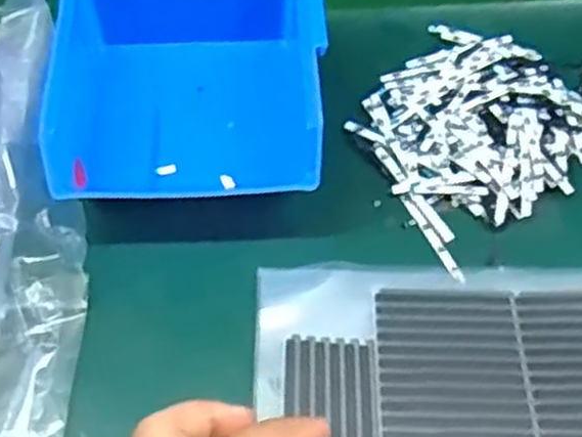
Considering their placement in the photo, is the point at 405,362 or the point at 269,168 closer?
the point at 405,362

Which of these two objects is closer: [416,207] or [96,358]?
[96,358]

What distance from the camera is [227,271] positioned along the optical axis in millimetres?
375

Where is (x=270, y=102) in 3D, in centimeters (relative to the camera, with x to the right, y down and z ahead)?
(-1.1, -6.3, 42.8)

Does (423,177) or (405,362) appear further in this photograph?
(423,177)

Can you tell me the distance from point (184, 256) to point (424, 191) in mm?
122

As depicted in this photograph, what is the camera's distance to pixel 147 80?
43.4 centimetres

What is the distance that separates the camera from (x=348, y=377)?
13.48 inches

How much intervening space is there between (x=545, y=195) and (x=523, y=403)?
10.9 cm

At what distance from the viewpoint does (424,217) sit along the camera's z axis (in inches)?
15.44

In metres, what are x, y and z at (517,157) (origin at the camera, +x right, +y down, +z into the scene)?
(0.111, -0.030, 0.399)

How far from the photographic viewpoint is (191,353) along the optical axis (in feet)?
1.163

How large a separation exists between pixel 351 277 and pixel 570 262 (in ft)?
0.333

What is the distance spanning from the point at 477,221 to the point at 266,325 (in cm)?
11.7

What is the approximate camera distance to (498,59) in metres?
0.435

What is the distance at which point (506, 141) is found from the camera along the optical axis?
40.4cm

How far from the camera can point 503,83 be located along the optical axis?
16.74 inches

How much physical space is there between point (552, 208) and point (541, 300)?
51 mm

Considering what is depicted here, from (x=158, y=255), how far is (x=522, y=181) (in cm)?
18.1

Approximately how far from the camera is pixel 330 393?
33.7cm

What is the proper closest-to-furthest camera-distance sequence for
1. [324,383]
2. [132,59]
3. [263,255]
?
[324,383] → [263,255] → [132,59]

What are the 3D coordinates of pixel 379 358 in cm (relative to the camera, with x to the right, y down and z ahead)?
(3.8, 6.1, 34.8)

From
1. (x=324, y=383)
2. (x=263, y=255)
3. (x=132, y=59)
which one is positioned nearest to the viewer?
(x=324, y=383)
